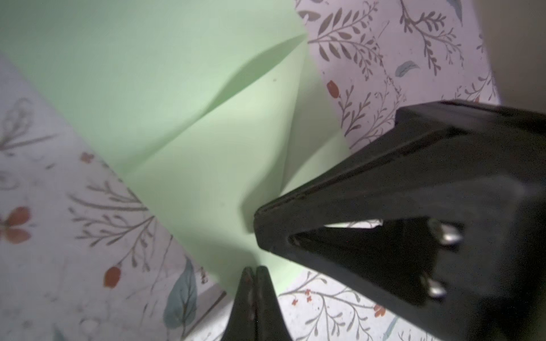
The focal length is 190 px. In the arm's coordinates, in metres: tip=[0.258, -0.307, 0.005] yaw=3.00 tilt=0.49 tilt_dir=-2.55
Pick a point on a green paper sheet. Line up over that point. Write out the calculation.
Green paper sheet: at (186, 87)
Where the gripper would land: (251, 272)
Offset right in the image ≈ -0.027 m
Offset up in the image ≈ 0.083 m
Image right, in the arm's axes = (cos(yaw), sin(yaw)) = (cos(3.00), sin(3.00)) = (-0.990, 0.141)
Image up, in the arm's axes = (-sin(yaw), cos(yaw)) = (-0.141, -0.990)
Move = offset right * image right + offset up * image up = -0.027 * (-0.990, 0.141) + 0.083 * (-0.141, -0.990) = (0.015, -0.086) m
Goal = tip + move = (0.258, -0.307) + (0.015, -0.086) = (0.273, -0.393) m
Distance to move = sqrt(0.015^2 + (-0.086)^2) = 0.087 m
Lined up before the move (within 0.02 m)? 0.087 >= 0.02, so no
